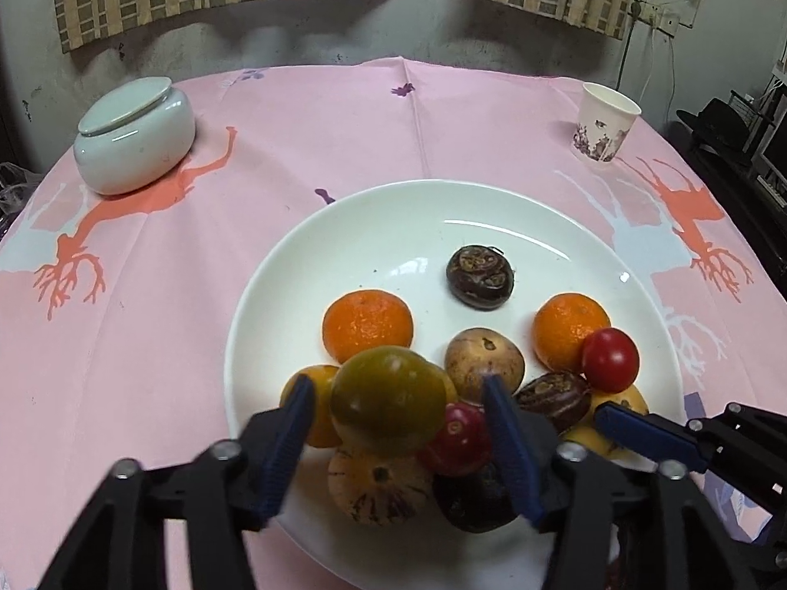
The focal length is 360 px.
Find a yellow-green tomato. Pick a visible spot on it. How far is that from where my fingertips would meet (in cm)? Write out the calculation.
Where the fingertips would meet: pixel (396, 382), depth ≈ 13.1 cm
Yellow-green tomato: pixel (389, 396), depth ≈ 10.6 cm
Forward = object depth - fingertip depth = 10.6 - 13.1 = -2.5 cm
Right of the fingertips ≈ -0.2 cm
Down from the fingertips ≈ -0.2 cm
Distance = √(forward² + right² + down²) = √((-2.5)² + (-0.2)² + (-0.2)²) = 2.5 cm
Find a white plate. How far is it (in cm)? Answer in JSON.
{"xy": [392, 239], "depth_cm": 23.6}
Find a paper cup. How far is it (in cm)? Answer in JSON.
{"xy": [608, 114], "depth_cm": 29.8}
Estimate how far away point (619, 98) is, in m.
0.317
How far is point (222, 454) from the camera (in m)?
0.071
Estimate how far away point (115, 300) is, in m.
0.199
